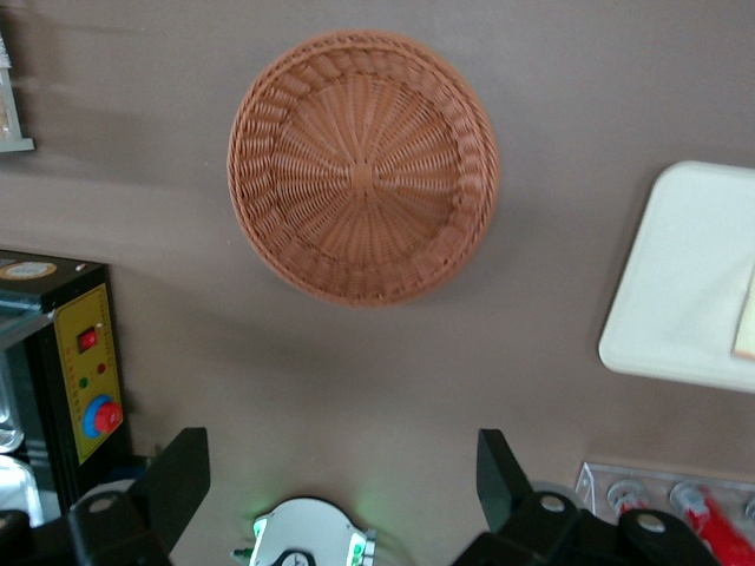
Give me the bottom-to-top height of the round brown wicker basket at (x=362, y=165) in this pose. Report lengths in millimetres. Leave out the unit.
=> 55
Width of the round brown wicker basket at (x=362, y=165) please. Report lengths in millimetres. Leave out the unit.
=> 289
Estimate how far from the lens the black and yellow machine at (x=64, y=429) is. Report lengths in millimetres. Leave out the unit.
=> 571
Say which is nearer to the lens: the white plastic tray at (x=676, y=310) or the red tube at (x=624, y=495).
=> white plastic tray
